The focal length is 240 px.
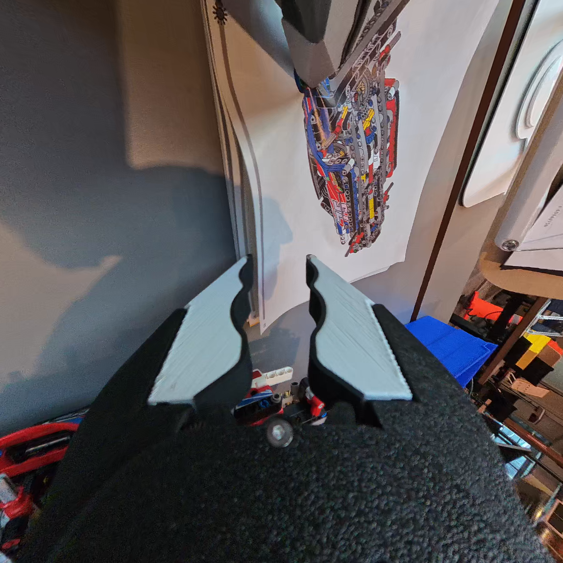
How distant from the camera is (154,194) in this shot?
11.9 centimetres

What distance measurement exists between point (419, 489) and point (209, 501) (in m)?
0.038

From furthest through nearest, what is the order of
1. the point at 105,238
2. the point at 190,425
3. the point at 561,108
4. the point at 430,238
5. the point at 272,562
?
1. the point at 430,238
2. the point at 561,108
3. the point at 105,238
4. the point at 190,425
5. the point at 272,562

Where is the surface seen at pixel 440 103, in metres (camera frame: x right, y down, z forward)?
(0.120, -0.134, 0.177)

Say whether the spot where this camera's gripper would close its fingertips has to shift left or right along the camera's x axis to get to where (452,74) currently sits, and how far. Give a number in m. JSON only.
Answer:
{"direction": "right", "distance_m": 0.121}

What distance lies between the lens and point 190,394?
2.48 inches

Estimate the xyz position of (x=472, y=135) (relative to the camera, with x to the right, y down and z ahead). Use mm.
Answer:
(193, -148, 239)

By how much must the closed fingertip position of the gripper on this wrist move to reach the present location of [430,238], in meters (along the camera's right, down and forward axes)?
(0.188, -0.040, 0.145)

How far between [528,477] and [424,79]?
8.043 m

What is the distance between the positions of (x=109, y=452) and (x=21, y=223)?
0.344ft

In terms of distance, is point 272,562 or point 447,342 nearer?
point 272,562

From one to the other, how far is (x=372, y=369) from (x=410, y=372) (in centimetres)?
1.1

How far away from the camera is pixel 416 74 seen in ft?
0.492

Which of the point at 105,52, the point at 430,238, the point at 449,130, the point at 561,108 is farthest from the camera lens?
the point at 430,238

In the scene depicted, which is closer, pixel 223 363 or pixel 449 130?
pixel 223 363

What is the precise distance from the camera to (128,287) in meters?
0.133

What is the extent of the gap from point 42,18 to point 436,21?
0.185 meters

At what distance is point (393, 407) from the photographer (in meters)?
0.061

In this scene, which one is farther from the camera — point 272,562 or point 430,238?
point 430,238

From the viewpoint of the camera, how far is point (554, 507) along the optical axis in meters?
4.694

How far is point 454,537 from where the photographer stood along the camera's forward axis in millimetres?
38

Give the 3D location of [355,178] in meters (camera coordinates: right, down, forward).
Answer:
(0.056, -0.077, 0.177)

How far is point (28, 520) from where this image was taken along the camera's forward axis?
0.104 metres

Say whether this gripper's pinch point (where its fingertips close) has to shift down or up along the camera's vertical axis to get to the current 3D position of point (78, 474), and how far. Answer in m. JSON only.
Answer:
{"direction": "down", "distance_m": 0.053}

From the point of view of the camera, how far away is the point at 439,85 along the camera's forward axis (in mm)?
166

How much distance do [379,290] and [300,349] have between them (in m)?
0.124

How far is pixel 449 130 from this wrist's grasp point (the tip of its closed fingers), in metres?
0.208
